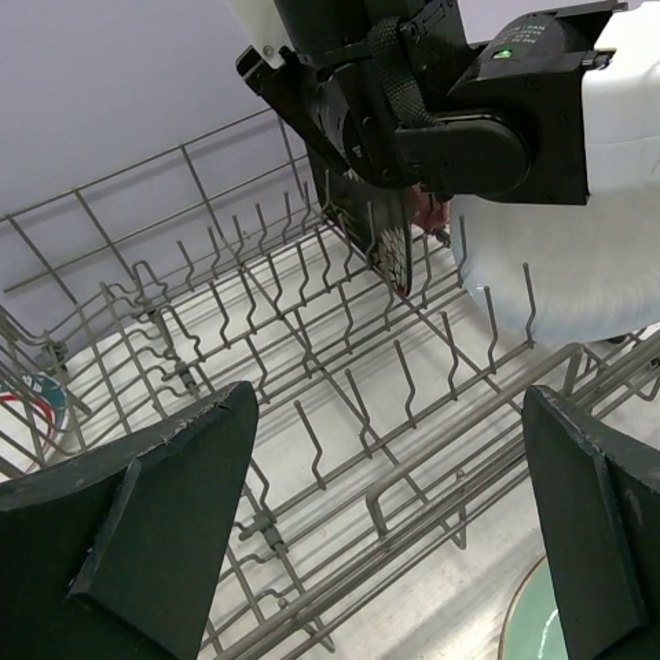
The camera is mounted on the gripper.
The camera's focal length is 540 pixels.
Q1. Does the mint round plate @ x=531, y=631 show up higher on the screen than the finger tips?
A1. No.

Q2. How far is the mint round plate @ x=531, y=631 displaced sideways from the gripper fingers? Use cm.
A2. Right by 9 centimeters.

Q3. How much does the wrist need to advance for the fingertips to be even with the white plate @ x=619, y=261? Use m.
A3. 0.21 meters.

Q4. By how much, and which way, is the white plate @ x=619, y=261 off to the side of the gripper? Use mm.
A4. Right by 160 millimeters.

